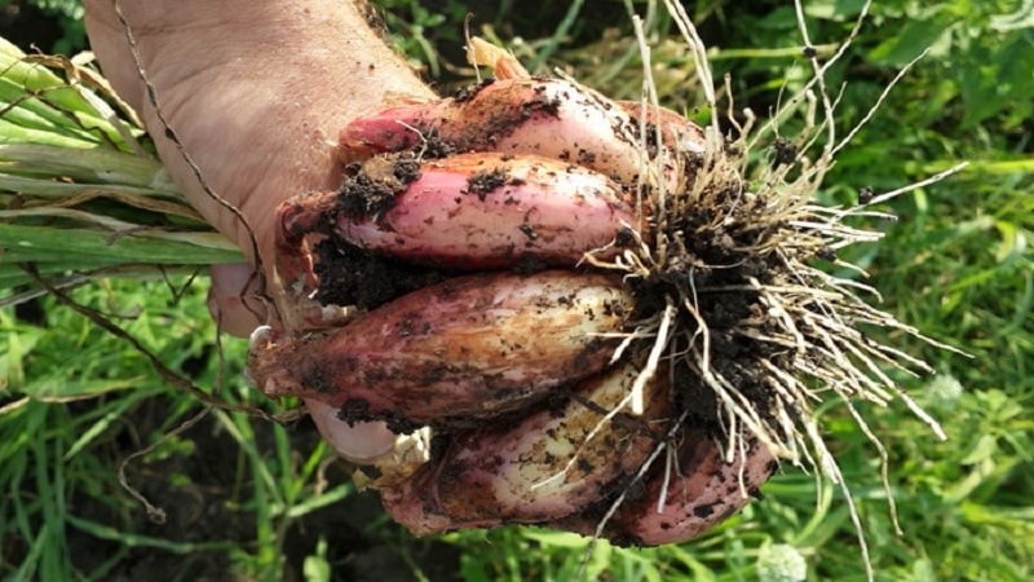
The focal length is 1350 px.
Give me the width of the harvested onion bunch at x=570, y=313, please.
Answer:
0.098 m
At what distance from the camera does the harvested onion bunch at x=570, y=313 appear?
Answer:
0.296 m
